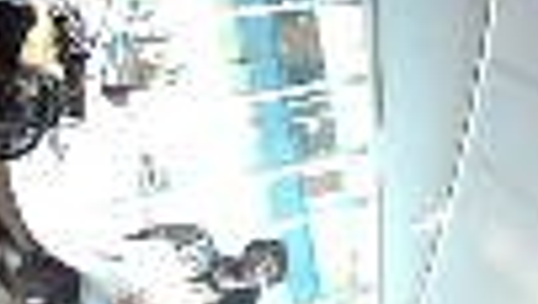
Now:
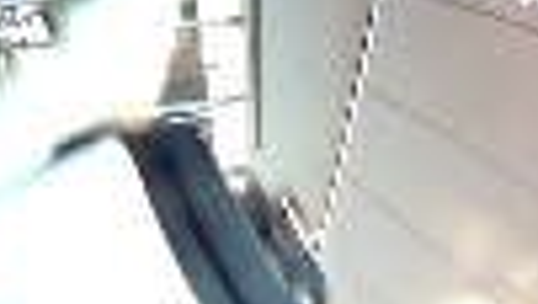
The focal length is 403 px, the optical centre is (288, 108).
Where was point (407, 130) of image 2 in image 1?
[532, 102]
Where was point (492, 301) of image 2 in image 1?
out of view
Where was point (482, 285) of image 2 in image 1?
out of view
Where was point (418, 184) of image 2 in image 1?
out of view
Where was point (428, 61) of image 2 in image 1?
out of view
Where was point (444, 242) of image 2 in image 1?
out of view
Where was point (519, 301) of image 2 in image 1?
out of view
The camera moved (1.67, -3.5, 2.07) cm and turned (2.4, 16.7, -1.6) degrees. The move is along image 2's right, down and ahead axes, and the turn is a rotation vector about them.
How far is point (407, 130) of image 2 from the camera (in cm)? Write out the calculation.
In image 1: (532, 102)
Lens distortion: too large to triangulate
Depth by eye ≈ 191.2 cm
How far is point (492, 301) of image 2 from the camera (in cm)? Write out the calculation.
In image 1: out of view, so can't triangulate
Depth by eye ≈ 156.2 cm
